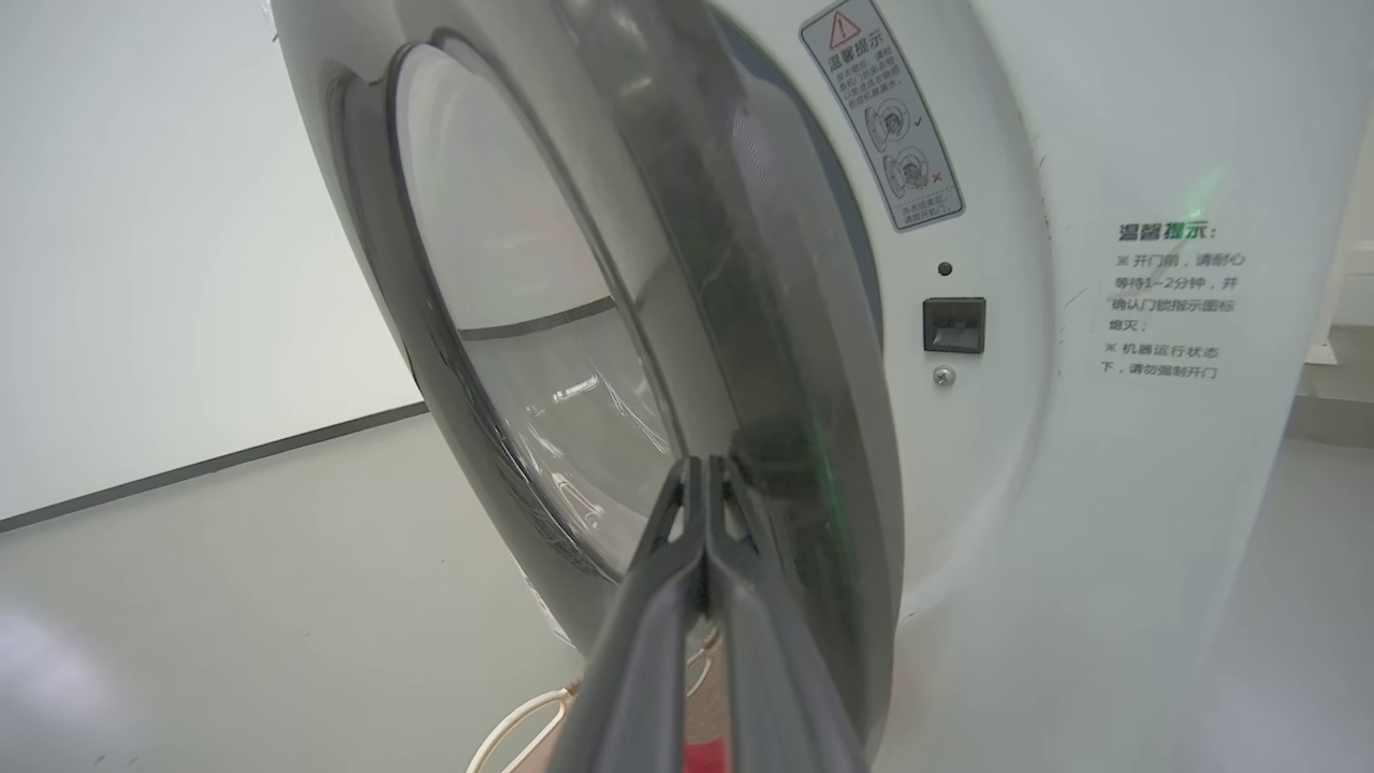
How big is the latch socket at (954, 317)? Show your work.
Actual span: about 2.2 cm
Endpoints: (954, 297), (954, 352)
Span in pixels = 352 - 297 = 55 px
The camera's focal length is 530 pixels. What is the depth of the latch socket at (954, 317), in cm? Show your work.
Distance from the camera = focal length * actual span / span in pixels = 530 * 2.2 / 55 = 21.2 cm
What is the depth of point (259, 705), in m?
0.735
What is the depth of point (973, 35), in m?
0.154
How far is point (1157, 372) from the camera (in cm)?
15.7
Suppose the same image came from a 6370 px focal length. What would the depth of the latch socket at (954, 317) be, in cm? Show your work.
Distance from the camera = focal length * actual span / span in pixels = 6370 * 2.2 / 55 = 254.8 cm
